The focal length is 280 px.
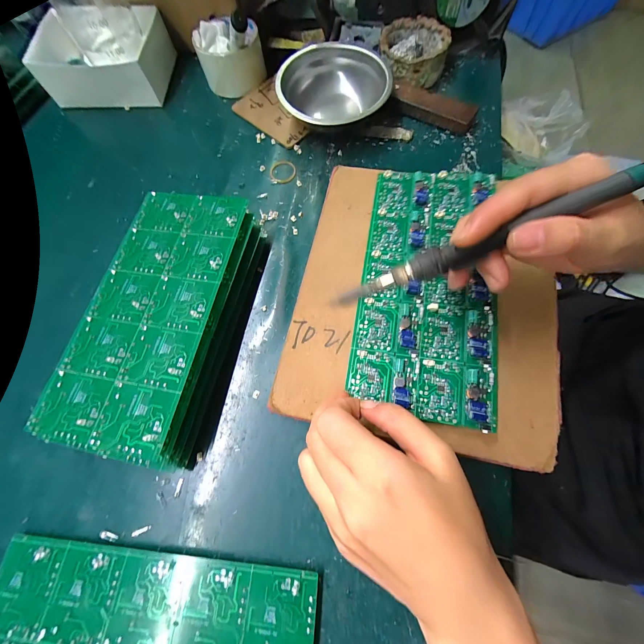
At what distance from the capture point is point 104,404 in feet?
0.66

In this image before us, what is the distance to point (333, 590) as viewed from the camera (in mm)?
191

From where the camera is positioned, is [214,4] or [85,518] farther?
[214,4]

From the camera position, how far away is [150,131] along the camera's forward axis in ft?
1.23

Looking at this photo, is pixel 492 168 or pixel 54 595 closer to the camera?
pixel 54 595

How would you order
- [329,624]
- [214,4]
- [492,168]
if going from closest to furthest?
[329,624], [492,168], [214,4]

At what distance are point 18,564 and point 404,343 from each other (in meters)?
0.32

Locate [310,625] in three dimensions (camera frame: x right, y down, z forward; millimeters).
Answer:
(-7, 194, 179)

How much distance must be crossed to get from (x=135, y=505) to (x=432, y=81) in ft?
1.80

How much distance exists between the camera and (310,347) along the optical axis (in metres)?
0.23

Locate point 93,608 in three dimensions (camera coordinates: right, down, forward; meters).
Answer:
(-0.153, 0.192, 0.188)

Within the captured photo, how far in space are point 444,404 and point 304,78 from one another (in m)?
0.41

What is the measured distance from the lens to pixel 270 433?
22.9 cm

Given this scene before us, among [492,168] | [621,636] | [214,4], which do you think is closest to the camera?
[492,168]

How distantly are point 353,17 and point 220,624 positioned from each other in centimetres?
65.4

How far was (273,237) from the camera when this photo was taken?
29.5cm

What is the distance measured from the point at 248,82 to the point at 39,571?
1.754ft

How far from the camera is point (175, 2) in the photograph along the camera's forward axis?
1.215ft

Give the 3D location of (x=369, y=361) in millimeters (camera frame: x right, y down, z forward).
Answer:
(37, 31, 220)

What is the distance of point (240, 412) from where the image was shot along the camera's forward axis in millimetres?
236

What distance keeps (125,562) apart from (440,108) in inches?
20.33

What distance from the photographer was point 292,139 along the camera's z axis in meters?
0.34

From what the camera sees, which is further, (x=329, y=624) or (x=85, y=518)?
(x=85, y=518)
